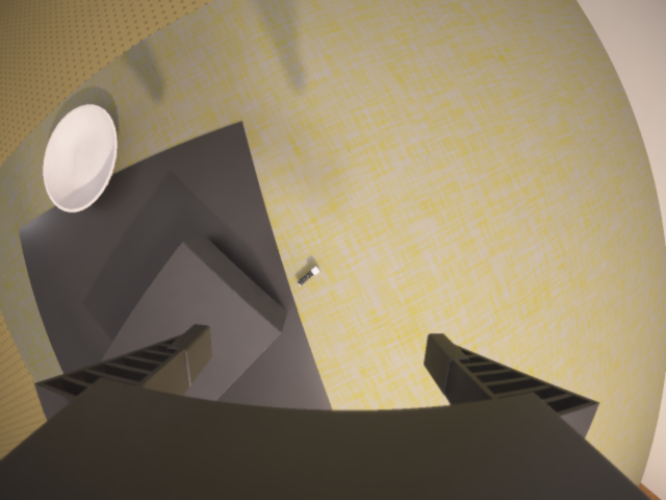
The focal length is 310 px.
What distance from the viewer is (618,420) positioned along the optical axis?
361 mm

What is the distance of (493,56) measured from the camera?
0.941 feet

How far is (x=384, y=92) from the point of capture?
0.284 metres

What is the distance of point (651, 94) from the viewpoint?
0.832 ft

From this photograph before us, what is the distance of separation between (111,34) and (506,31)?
174.0 cm

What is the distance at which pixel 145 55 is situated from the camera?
26.2cm

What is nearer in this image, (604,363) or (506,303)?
(506,303)

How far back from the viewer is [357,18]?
10.80 inches

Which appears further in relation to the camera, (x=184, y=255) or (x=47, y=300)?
(x=47, y=300)

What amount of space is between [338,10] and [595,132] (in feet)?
1.212

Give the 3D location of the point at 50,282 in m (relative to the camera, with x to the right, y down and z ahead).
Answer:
(-0.349, 0.040, 0.276)

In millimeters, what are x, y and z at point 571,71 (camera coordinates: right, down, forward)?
(329, -246, 294)

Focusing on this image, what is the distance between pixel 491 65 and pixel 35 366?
718 mm

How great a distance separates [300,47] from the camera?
274 mm

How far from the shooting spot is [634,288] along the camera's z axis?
0.332 m

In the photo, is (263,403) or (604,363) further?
(604,363)

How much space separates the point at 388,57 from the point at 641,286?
51.8 cm
